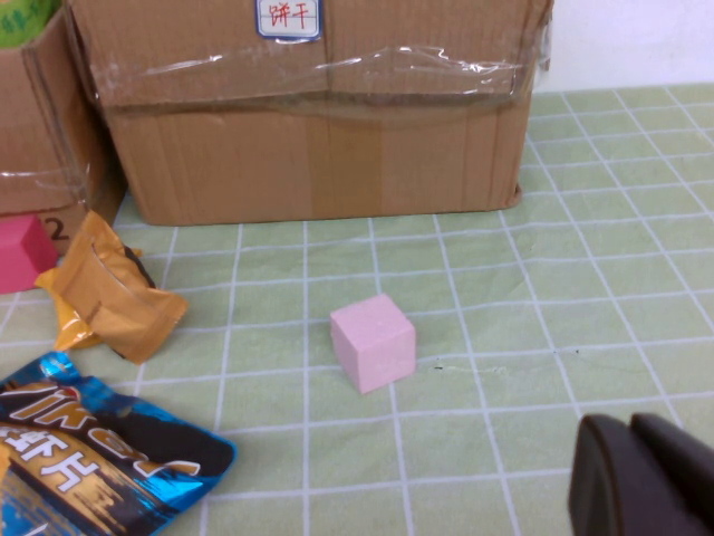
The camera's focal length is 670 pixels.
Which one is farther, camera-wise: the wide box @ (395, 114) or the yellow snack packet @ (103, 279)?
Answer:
the wide box
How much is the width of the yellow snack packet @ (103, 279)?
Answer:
roughly 1.8 inches
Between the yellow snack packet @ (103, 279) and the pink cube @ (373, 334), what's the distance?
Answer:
roughly 6.2 inches
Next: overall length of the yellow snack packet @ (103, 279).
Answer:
roughly 3.2 inches
